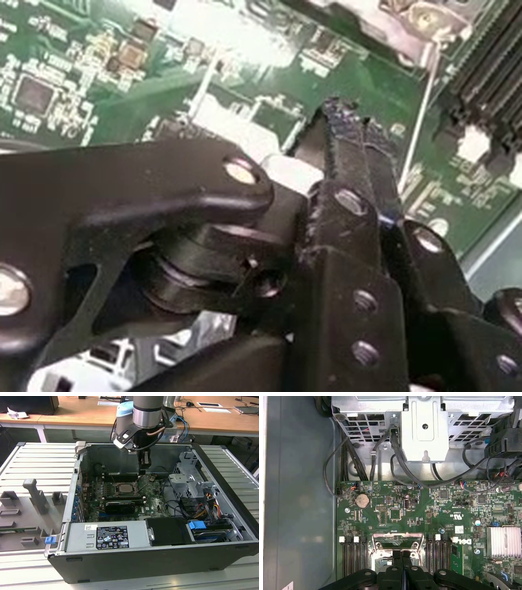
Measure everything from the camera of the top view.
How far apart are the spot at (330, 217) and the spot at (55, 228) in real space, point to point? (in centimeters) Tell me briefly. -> Around 5 cm, point to point.
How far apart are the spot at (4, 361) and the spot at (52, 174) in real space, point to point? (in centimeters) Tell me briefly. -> Around 3 cm, point to point.
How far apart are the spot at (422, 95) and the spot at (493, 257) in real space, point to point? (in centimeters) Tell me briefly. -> Around 7 cm, point to point.
